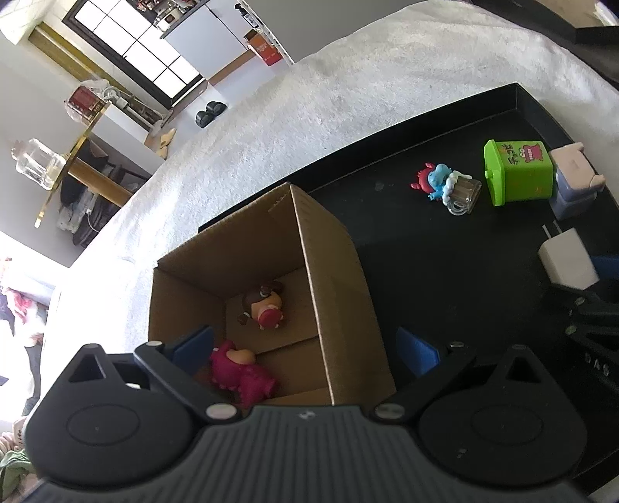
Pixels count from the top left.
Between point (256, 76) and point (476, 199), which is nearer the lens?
point (476, 199)
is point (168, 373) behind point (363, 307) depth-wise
Nope.
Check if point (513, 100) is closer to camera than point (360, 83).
Yep.
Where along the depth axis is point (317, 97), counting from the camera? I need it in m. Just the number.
0.400
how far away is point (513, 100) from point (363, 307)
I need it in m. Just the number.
0.256
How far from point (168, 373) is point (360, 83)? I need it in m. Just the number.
0.426
